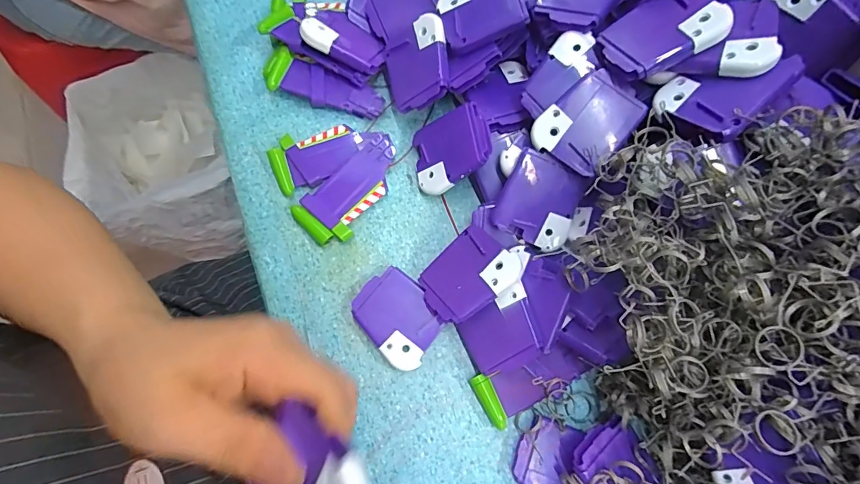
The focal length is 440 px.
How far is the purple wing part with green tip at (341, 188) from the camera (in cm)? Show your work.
Opposite edges: (307, 232), (394, 147)
Physical span: about 9.1 cm
Apparent span = sqrt((394 - 307)^2 + (232 - 147)^2) = 122 px
Distance = focal length * physical span / apparent span = 440 * 9.1 / 122 = 32.8 cm
